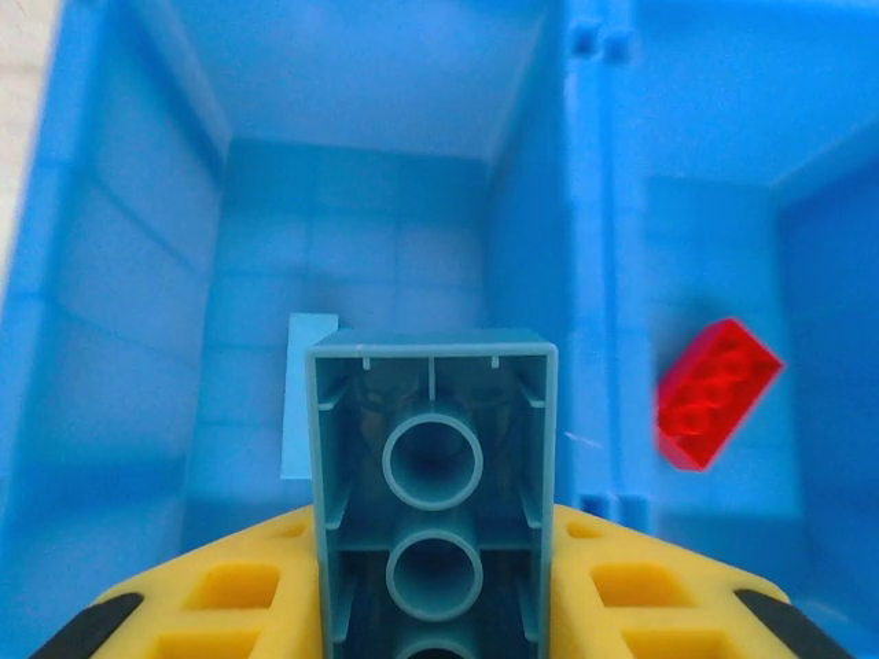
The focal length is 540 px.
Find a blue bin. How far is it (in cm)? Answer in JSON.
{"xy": [529, 206], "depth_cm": 18.8}
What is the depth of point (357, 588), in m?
0.075
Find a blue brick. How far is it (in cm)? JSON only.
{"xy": [433, 412], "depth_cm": 7.0}
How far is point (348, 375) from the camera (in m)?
0.077
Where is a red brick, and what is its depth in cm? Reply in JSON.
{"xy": [714, 391], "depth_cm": 23.6}
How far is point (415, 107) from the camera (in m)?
0.226
